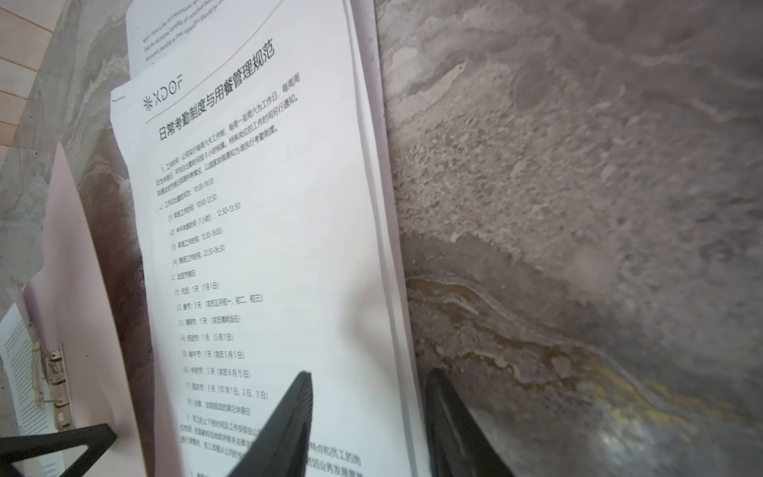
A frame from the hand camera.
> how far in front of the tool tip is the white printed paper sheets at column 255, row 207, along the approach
About 2.9 inches along the axis.
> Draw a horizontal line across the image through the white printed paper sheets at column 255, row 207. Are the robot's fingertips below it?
Yes.
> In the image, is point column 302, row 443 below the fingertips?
Yes.
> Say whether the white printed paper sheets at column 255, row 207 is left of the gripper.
Yes
